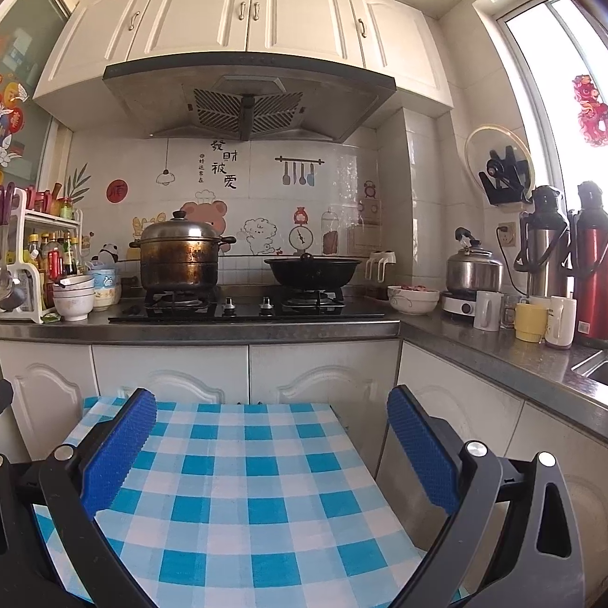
Question: In a mirrored copy of this image, which would be further left, the kettle or the black wok?
Answer: the kettle

Question: Would light from a torch held at the kettle have to travel left or right across the picture to reach the black wok?
Answer: left

Question: On which side should I place a label so it stays clear of the steamer pot @ (180, 255), right or left?
Answer: right

